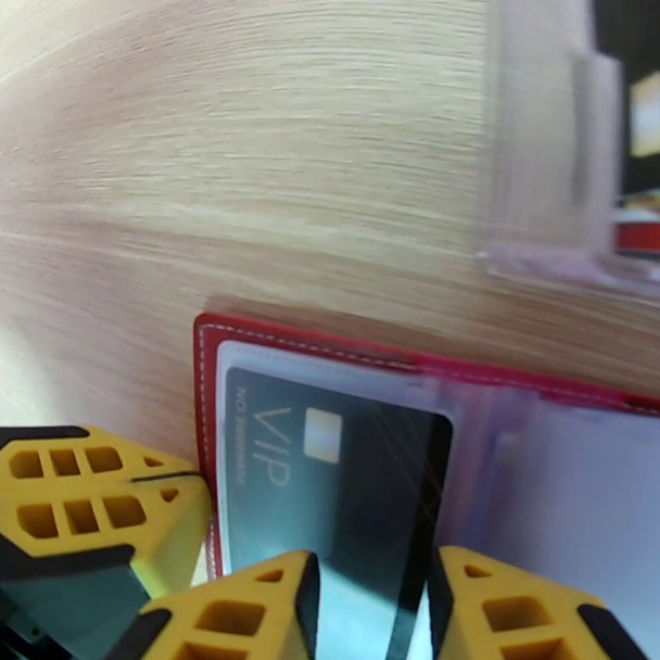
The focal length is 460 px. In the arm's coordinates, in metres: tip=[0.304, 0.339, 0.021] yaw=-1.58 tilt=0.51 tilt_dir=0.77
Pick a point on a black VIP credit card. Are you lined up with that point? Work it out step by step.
Black VIP credit card: at (335, 476)
Where the gripper would land: (388, 552)
Error right in the picture: about -0.012 m
Error up in the picture: about 0.018 m
Picture right, in the arm's axes = (cos(yaw), sin(yaw)) = (cos(-1.58), sin(-1.58)) = (-0.009, -1.000)
Picture up, in the arm's axes = (-sin(yaw), cos(yaw)) = (1.000, -0.009)
Move = error right * picture right + error up * picture up = -0.012 * (-0.009, -1.000) + 0.018 * (1.000, -0.009) = (0.018, 0.012) m
Target = tip + move = (0.304, 0.339) + (0.018, 0.012) = (0.322, 0.351) m
Distance to move = sqrt(0.018^2 + 0.012^2) = 0.022 m
Lined up (within 0.02 m)? 0.022 >= 0.02, so no
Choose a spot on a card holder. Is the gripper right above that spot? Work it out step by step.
Card holder: at (617, 493)
Where the gripper would land: (388, 552)
Error right in the picture: about 0.050 m
Error up in the picture: about 0.017 m
Picture right, in the arm's axes = (cos(yaw), sin(yaw)) = (cos(-1.58), sin(-1.58)) = (-0.009, -1.000)
Picture up, in the arm's axes = (-sin(yaw), cos(yaw)) = (1.000, -0.009)
Move = error right * picture right + error up * picture up = 0.050 * (-0.009, -1.000) + 0.017 * (1.000, -0.009) = (0.017, -0.050) m
Target = tip + move = (0.304, 0.339) + (0.017, -0.050) = (0.321, 0.289) m
Distance to move = sqrt(0.017^2 + (-0.050)^2) = 0.053 m
Lined up (within 0.02 m)? 0.053 >= 0.02, so no
